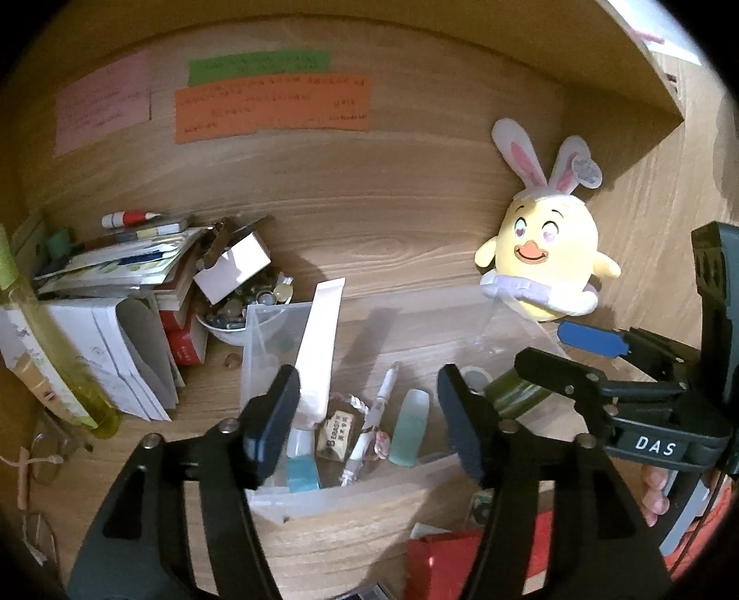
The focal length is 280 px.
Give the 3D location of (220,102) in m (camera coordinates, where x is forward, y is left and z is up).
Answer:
(0.203, 0.148, 0.196)

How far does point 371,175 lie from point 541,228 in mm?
215

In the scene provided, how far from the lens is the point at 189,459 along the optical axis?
63 millimetres

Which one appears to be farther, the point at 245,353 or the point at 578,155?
the point at 578,155

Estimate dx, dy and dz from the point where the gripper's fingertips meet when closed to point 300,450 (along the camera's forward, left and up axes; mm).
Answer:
(49, 49, -74)

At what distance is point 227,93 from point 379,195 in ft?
0.693

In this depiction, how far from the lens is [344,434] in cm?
19.8

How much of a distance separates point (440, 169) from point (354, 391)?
27.9cm

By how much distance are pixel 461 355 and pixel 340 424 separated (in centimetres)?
16.1

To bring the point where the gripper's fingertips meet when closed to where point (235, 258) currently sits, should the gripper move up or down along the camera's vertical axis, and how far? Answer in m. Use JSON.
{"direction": "up", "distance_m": 0.071}

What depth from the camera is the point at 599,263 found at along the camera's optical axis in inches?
10.36

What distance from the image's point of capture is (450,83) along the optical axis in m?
0.256

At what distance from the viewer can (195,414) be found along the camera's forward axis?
0.214 m

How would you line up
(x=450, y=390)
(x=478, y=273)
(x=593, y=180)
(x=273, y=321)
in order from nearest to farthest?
1. (x=450, y=390)
2. (x=273, y=321)
3. (x=593, y=180)
4. (x=478, y=273)

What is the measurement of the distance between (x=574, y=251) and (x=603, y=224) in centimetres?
10.4

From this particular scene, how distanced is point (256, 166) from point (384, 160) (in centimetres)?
14.2

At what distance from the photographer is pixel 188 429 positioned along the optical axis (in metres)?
0.199

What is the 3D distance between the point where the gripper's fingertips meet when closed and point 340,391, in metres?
0.137

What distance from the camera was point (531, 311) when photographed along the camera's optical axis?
32.0 centimetres

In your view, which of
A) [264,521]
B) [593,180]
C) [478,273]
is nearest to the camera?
[264,521]

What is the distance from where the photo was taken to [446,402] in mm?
104

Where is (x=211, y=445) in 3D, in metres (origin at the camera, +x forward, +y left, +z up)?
(0.064, 0.045, -0.042)

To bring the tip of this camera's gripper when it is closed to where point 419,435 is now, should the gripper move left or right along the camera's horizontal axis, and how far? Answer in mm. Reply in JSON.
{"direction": "right", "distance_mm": 41}

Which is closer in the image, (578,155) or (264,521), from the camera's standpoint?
(264,521)

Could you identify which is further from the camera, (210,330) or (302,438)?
(210,330)

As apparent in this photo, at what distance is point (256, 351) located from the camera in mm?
203

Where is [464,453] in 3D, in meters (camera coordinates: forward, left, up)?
(0.078, -0.031, -0.050)
